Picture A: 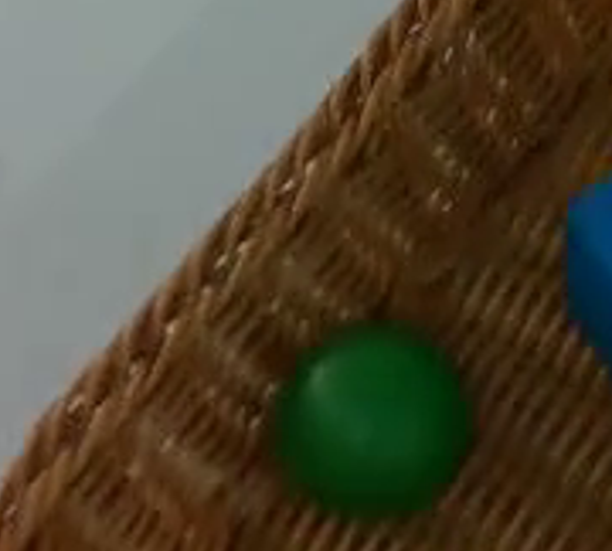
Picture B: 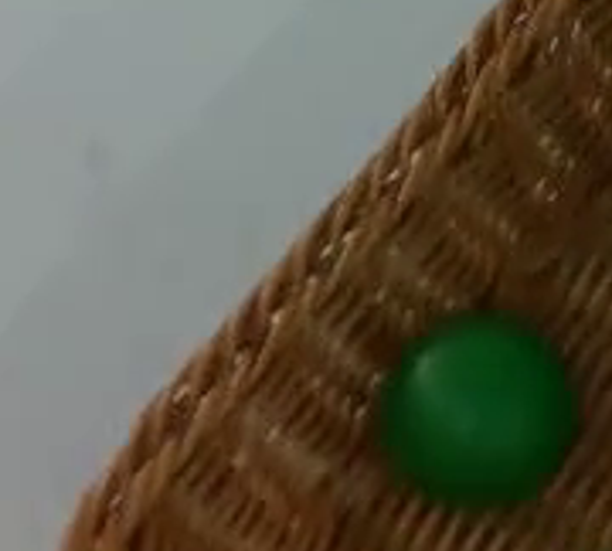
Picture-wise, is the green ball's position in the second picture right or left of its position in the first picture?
Right

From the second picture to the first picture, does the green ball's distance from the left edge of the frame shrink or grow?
Shrink

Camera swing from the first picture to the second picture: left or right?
Left

